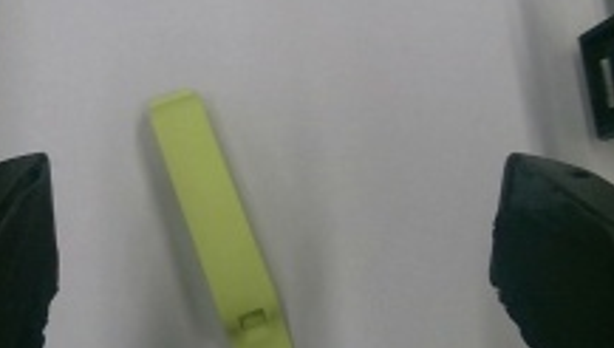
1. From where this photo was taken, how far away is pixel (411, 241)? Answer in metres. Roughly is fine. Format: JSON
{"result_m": 0.15}
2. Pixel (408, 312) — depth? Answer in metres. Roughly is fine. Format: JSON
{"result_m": 0.15}
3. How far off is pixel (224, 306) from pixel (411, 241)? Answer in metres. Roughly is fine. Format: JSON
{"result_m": 0.05}
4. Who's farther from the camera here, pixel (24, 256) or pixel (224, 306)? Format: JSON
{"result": "pixel (224, 306)"}
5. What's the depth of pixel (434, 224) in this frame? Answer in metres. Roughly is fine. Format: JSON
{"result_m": 0.15}
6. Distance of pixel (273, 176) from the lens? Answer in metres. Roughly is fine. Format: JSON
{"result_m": 0.15}
